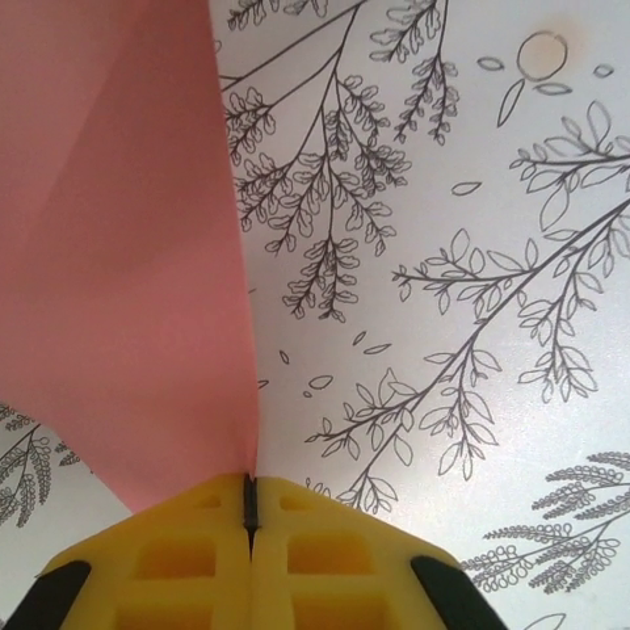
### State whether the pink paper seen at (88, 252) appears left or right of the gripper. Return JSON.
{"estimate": "left"}

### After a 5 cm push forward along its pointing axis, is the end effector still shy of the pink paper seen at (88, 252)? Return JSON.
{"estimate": false}

